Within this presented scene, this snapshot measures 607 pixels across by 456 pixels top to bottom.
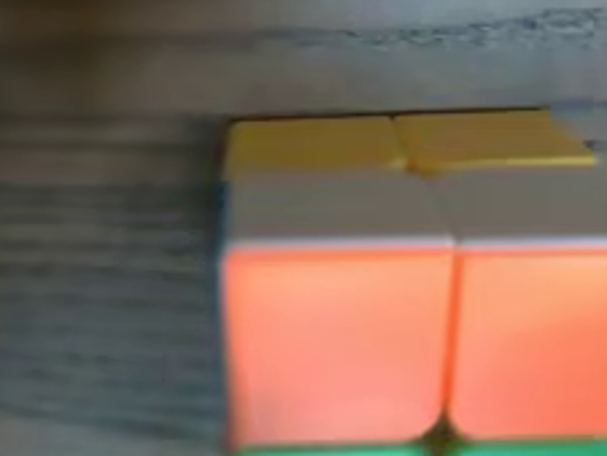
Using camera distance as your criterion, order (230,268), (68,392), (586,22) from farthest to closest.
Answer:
(68,392) → (586,22) → (230,268)

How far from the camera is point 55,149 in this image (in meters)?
0.138

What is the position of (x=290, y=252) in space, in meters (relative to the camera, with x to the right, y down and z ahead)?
(-0.001, 0.003, 0.092)

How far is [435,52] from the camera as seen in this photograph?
0.442 ft

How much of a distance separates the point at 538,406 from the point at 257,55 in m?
0.067

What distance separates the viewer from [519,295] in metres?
0.094

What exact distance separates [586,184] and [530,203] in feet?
0.033

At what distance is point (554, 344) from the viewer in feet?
0.315

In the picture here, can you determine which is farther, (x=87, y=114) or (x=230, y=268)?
(x=87, y=114)

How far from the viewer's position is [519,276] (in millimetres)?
93

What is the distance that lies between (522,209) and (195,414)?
0.080 meters

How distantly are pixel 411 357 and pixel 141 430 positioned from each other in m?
0.077

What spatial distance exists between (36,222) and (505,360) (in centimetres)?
8.1

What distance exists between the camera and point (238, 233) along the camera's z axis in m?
0.094

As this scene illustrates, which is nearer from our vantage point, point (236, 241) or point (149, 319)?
point (236, 241)

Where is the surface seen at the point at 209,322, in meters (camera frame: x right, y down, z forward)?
(-0.016, 0.016, 0.150)

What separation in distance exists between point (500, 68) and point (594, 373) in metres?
0.056

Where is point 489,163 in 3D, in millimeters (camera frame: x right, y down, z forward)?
(24, -8, 115)

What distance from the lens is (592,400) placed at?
0.324ft

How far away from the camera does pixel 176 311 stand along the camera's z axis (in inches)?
5.87

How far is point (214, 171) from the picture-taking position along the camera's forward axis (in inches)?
5.52

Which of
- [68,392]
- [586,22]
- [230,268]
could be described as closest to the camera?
[230,268]

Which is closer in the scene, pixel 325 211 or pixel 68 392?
pixel 325 211
